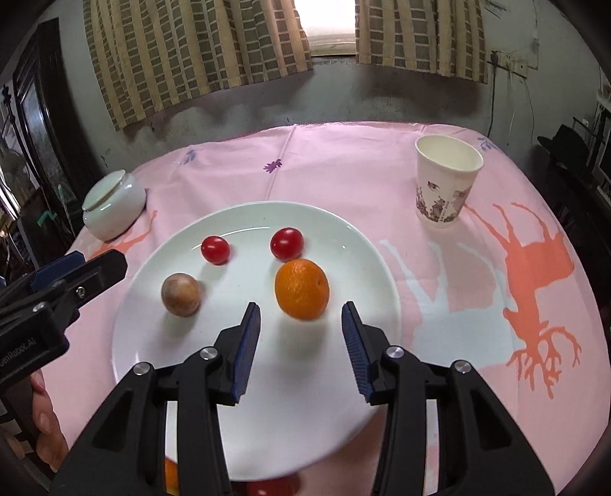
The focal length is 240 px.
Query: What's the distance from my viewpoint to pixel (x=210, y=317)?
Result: Close to 19.9 cm.
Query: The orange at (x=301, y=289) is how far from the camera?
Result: Its depth is about 16.5 cm.
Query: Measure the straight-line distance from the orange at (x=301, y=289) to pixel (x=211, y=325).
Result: Around 9.6 cm, point to point.
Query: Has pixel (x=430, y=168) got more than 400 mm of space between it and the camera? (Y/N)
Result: N.
